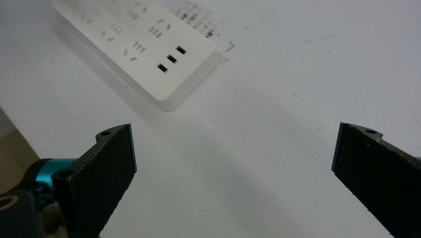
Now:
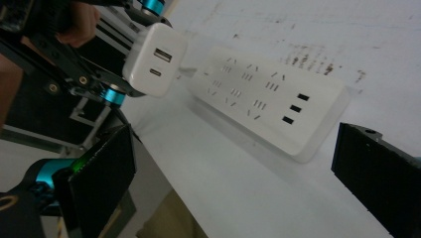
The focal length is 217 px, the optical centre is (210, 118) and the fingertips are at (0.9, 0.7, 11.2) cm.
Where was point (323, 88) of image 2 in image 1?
[199, 47]
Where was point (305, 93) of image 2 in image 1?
[183, 47]
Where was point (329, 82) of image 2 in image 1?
[205, 44]
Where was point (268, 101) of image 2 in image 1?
[148, 46]
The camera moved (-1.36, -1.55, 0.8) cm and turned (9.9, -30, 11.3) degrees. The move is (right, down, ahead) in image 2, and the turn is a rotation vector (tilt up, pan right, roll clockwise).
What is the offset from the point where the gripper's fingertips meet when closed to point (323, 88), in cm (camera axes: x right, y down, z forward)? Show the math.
Same point in image 1: (199, 47)
Lens distortion: small, but the shift is too small to rely on once the turn is undone
Depth by eye ≈ 20.8 cm
Right of the camera = (x - centre x) · depth / focal length = (323 - 210) · 20.8 / 217 = 10.8 cm
Down from the camera = (y - centre y) · depth / focal length = (88 - 118) · 20.8 / 217 = -2.9 cm
Offset = (right, down, depth) - fingertips = (10.8, -2.9, 20.8) - (0.9, 0.7, 11.2) = (9.9, -3.6, 9.6) cm
Would closing now pinch that exact spot? no
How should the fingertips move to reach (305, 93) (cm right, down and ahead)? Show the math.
Same point in image 1: (183, 47)
Lens distortion: small
With the camera's turn undone = (183, 47) rotated by (-9.9, 30, -11.3) degrees = (289, 79)
Shift in x = 289 - 305 = -16 px
Pixels from centre = 289 - 210 = 79 px
Depth = (focal length · move right - pixels from centre · move ahead) / shift = (217 · (-1.36) - 79 · 0.8) / (-16) = (-295.12 - 63.2) / (-16) = -358.32 / (-16) = 22.4 cm
Right of the camera = (x - centre x) · depth / focal length = (305 - 210) · 22.4 / 217 = 9.8 cm
Down from the camera = (y - centre y) · depth / focal length = (93 - 118) · 22.4 / 217 = -2.6 cm
Offset = (right, down, depth) - fingertips = (9.8, -2.6, 22.4) - (0.9, 0.7, 11.2) = (8.9, -3.3, 11.2) cm
Would closing now pinch that exact spot? no
